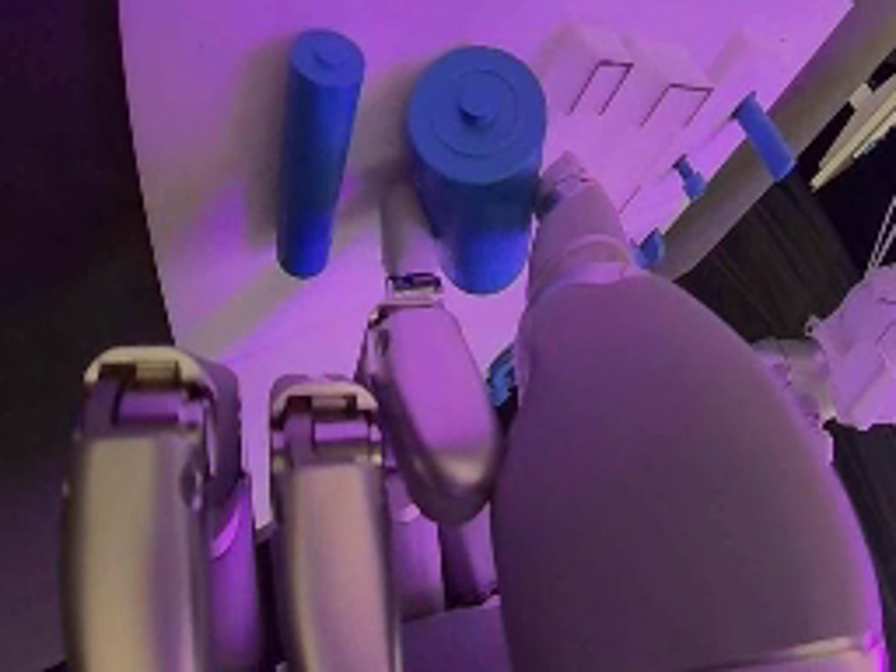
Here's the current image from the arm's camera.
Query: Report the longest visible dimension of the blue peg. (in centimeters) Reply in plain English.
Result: It's 5.1 centimetres long.
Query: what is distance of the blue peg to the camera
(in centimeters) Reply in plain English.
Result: Its depth is about 8.7 centimetres.
